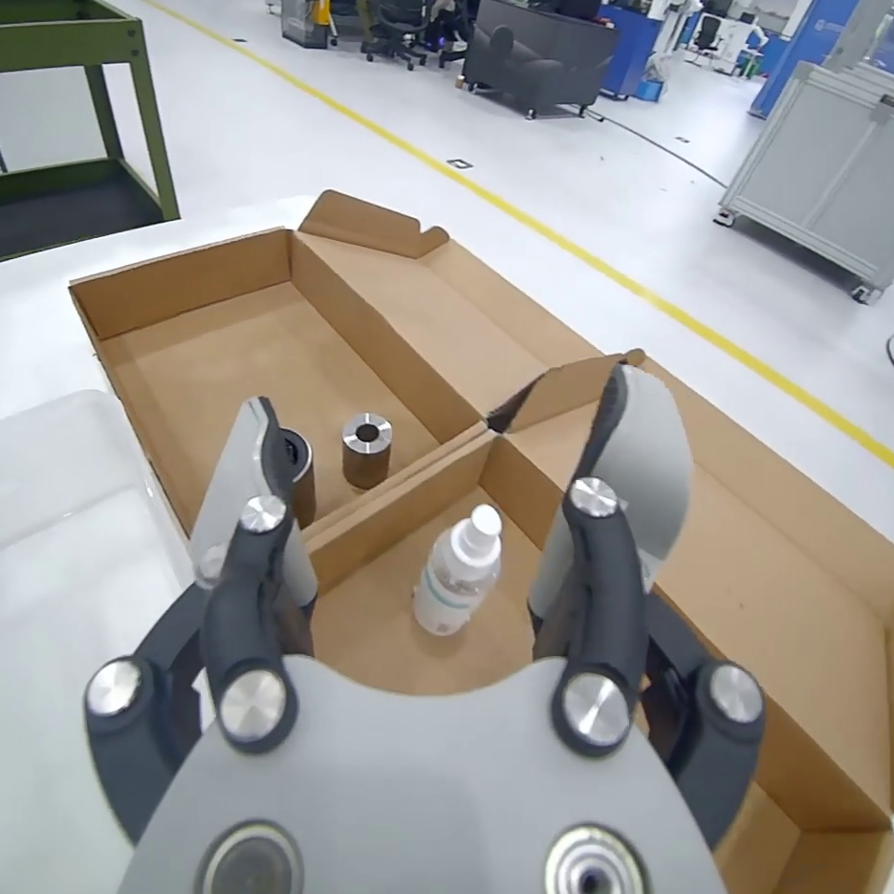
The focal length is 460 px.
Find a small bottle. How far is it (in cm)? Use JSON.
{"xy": [458, 565], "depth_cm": 23.4}
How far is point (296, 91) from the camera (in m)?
2.771
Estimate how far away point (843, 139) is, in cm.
205.8
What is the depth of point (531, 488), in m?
0.344
